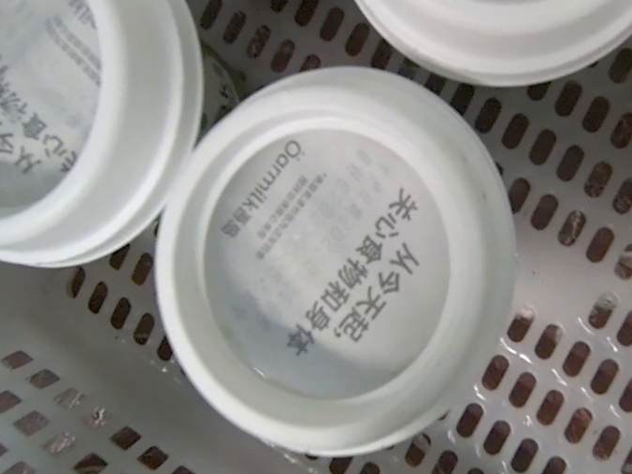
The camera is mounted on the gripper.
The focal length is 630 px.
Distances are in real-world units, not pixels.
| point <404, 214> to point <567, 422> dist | 0.100 m. |
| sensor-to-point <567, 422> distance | 0.182 m. |
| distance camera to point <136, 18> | 0.132 m. |
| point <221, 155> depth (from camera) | 0.128 m. |
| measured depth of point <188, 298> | 0.129 m. |
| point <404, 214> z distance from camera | 0.123 m. |
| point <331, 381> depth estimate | 0.124 m. |
